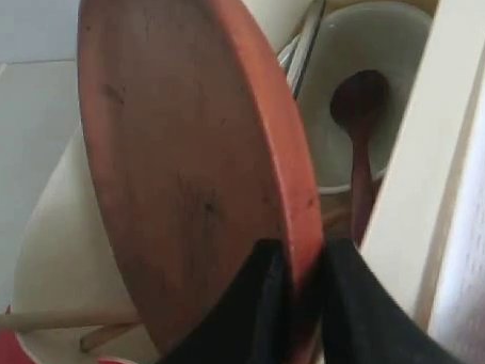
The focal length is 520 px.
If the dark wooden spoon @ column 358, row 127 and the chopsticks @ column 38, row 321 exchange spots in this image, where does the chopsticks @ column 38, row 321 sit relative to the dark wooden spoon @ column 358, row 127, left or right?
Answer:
Right.
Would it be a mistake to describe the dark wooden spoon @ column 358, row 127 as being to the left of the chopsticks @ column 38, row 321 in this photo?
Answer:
Yes.
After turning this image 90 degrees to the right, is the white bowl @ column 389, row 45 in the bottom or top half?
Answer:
Bottom.
